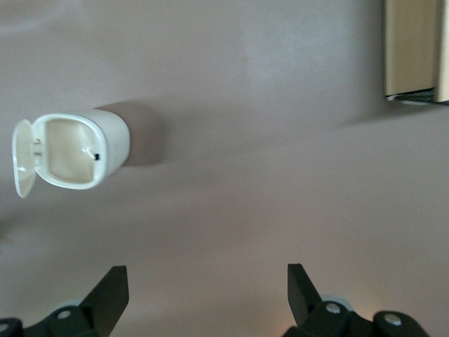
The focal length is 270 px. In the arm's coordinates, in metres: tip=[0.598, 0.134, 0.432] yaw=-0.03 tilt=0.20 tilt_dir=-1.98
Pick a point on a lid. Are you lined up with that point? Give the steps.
Lid: at (24, 161)
Spot straight below the gripper: (238, 131)
Error right in the image ≈ -0.342 m
Error up in the image ≈ -0.017 m
Image right, in the arm's axes = (cos(yaw), sin(yaw)) = (cos(-0.03), sin(-0.03)) = (1.000, -0.030)
Image up, in the arm's axes = (-sin(yaw), cos(yaw)) = (0.030, 1.000)
Move = error right × image right + error up × image up = -0.342 × (1.000, -0.030) + (-0.017) × (0.030, 1.000) = (-0.343, -0.007) m
Target = tip + move = (0.598, 0.134) + (-0.343, -0.007) = (0.255, 0.127) m
Distance to move = √((-0.343)² + (-0.007)²) = 0.343 m
Lined up (within 0.02 m)? 0.343 ≥ 0.02, so no
